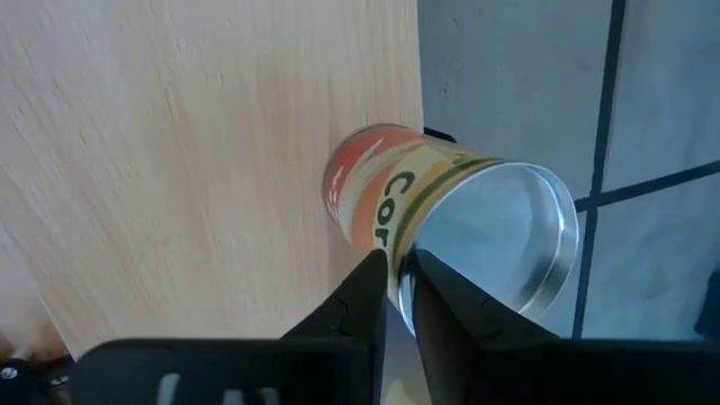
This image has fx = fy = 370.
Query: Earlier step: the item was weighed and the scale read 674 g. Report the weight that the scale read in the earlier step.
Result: The scale read 674 g.
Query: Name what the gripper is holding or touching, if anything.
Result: The rim of a can
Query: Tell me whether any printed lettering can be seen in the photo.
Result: Yes, there is printed lettering.
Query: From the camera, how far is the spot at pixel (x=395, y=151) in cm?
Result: 13.6 centimetres
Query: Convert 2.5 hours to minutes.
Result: 150 minutes
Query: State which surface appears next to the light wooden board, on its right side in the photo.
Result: A grey-blue tiled surface with dark lines is next to the wooden board.
